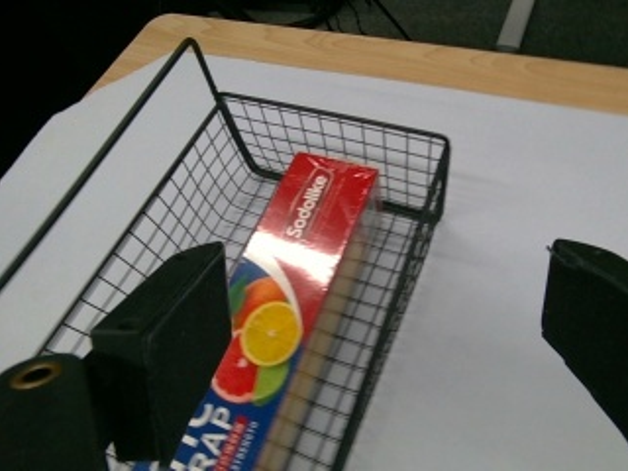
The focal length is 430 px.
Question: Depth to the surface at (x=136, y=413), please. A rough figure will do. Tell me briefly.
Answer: The surface at (x=136, y=413) is at a depth of 3 in.

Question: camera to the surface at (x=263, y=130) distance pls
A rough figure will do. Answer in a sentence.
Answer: The distance between the camera and the surface at (x=263, y=130) comes out to 14 in.

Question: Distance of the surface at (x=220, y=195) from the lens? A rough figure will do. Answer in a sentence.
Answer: The image puts the surface at (x=220, y=195) at a depth of 13 in.

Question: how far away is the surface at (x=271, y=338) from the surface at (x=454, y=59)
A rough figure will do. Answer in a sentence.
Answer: The estimated distance from the surface at (x=271, y=338) to the surface at (x=454, y=59) is 12 in.

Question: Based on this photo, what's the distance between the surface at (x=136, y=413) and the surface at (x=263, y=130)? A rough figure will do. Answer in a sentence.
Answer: The distance separating the surface at (x=136, y=413) and the surface at (x=263, y=130) is roughly 12 in.

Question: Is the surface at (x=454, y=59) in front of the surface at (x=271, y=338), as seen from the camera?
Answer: no

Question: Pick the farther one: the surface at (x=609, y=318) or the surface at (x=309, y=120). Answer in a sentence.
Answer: Between the surface at (x=309, y=120) and the surface at (x=609, y=318), the one that lies farther from the camera is the surface at (x=309, y=120).

